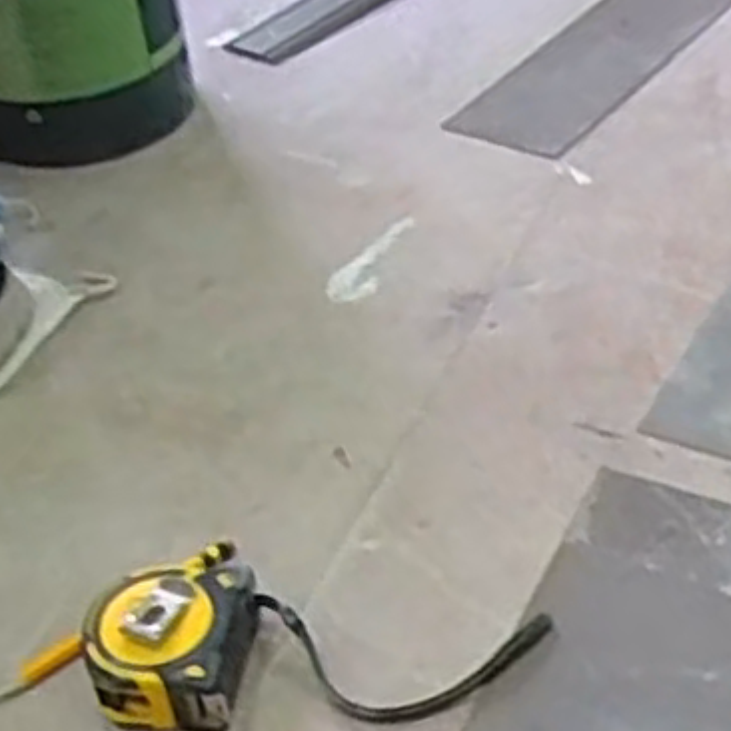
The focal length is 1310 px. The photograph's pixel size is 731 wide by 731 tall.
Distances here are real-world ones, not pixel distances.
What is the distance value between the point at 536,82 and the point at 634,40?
0.325ft

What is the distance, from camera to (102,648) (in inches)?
20.82

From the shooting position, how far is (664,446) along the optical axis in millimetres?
645

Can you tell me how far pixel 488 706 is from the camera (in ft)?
1.750

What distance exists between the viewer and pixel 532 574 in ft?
1.950

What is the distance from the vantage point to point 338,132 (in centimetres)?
90.0

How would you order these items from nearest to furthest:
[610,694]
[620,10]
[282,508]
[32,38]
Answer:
[610,694]
[282,508]
[32,38]
[620,10]

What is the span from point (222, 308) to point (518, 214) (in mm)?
193

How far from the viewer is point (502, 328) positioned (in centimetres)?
73.2

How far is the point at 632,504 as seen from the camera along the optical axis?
0.614 m

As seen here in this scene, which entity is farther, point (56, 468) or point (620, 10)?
point (620, 10)

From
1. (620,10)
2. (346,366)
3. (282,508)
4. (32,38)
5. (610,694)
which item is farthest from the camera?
(620,10)

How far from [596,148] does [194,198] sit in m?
0.266

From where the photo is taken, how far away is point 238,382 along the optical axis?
0.704 meters

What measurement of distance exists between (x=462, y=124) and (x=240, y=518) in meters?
0.383

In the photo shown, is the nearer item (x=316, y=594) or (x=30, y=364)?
(x=316, y=594)

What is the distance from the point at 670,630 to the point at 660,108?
448mm

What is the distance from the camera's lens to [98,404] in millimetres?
684

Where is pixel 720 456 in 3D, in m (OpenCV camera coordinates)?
(0.174, 0.045, 0.641)

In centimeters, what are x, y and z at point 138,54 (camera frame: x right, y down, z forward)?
(-15.0, -20.5, 86.3)

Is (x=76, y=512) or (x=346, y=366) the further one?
(x=346, y=366)

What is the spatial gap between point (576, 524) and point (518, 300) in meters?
0.181

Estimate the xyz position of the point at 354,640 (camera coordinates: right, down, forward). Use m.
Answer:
(-0.005, 0.119, 0.568)
